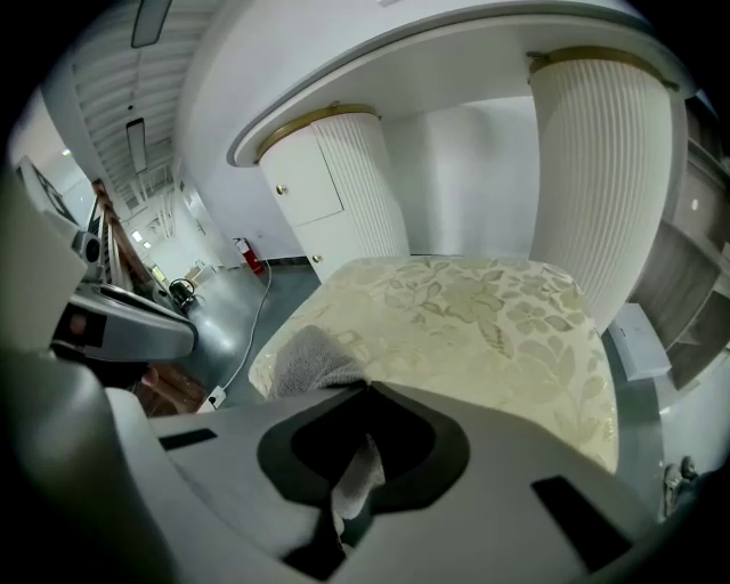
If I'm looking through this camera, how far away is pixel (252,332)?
0.986m

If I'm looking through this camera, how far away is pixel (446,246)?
0.798m

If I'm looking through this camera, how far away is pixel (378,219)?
0.467m

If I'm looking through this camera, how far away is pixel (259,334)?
0.948m

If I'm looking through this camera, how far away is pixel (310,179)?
0.362m

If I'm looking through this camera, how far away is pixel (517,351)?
0.109m

